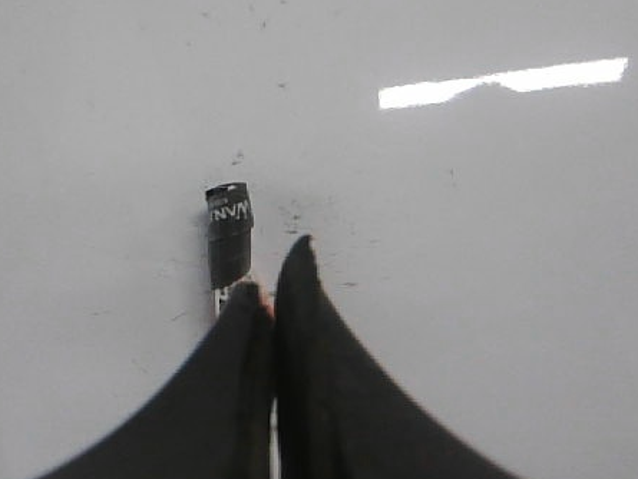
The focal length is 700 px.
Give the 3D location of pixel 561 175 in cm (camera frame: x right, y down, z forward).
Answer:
(11.1, -3.0, 33.1)

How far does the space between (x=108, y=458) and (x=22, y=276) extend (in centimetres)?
30.7

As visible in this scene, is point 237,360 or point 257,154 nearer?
point 237,360

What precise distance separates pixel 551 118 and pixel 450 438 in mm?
277

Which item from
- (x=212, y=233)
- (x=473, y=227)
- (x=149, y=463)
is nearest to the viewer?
(x=149, y=463)

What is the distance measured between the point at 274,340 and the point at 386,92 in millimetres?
232

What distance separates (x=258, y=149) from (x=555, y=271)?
0.490 feet

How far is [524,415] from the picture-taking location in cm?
34.4

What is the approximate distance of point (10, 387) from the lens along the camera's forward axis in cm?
35.6

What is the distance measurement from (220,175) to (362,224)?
0.237 ft

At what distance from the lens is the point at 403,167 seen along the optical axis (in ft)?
1.094

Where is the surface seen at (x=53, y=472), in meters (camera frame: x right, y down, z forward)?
(-0.024, 0.021, 0.064)

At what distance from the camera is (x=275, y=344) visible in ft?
0.379

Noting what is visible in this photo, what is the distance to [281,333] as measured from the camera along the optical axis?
11.3 cm

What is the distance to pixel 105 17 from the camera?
0.326 meters

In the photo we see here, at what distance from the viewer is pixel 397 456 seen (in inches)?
2.82

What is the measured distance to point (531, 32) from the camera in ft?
1.056

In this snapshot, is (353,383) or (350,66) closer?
(353,383)

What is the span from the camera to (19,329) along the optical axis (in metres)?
0.351

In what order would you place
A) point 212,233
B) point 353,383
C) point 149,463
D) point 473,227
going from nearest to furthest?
point 149,463, point 353,383, point 212,233, point 473,227

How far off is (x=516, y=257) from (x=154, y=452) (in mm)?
289

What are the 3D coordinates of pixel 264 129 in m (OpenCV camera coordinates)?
(-0.026, -0.052, 0.333)

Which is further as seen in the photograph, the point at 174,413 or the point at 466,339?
the point at 466,339
